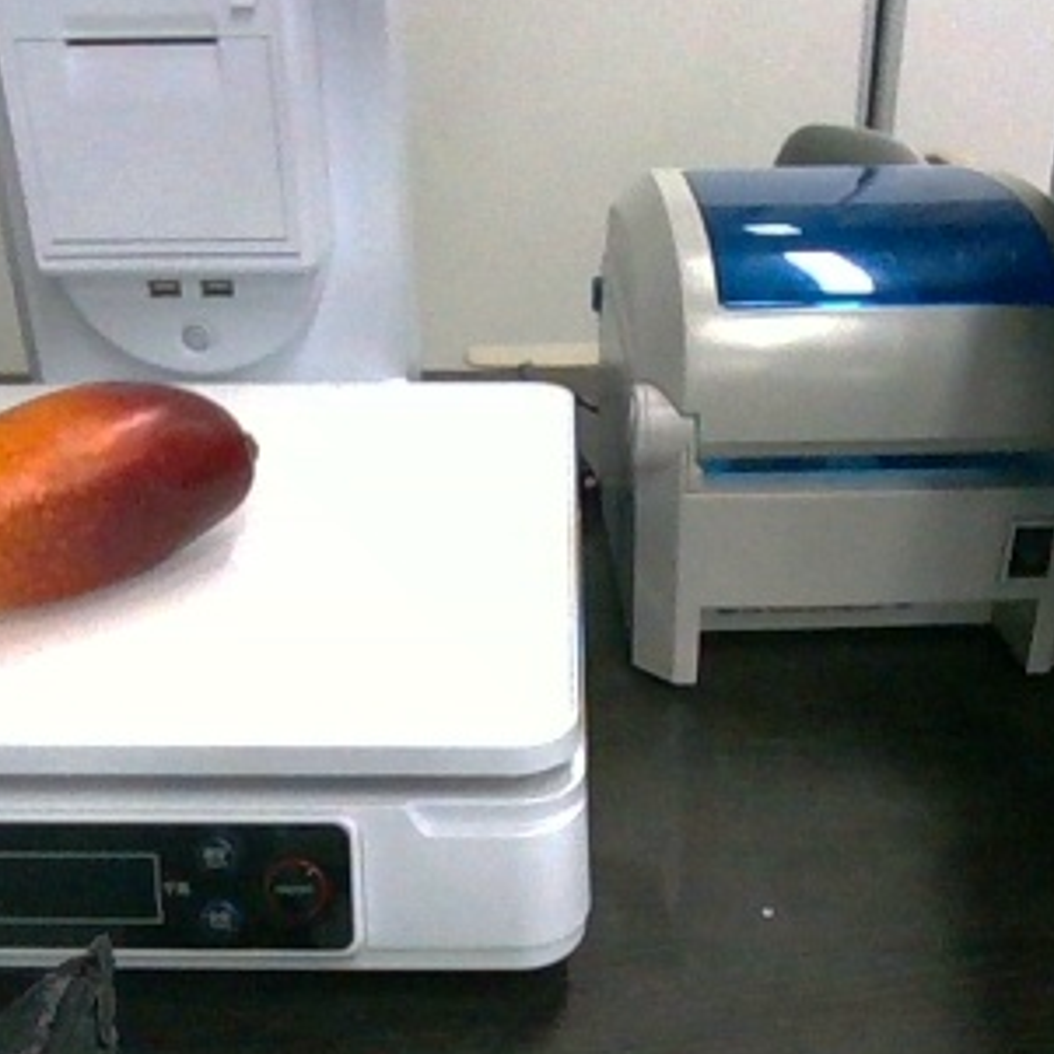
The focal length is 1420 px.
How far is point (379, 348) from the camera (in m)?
0.686
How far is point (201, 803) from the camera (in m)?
0.368
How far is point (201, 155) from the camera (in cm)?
59.6
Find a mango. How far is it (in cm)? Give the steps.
Pixel: (50, 495)
Edges: (17, 408), (92, 593)
Size in the image = √((92 − 17)² + (593 − 408)²) = 200 px
Physical size ≈ 5.8 cm
Depth = focal length × physical size / size in the image = 1420 × 5.8 / 200 = 41.2 cm
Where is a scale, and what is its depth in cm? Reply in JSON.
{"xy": [278, 611], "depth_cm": 42.6}
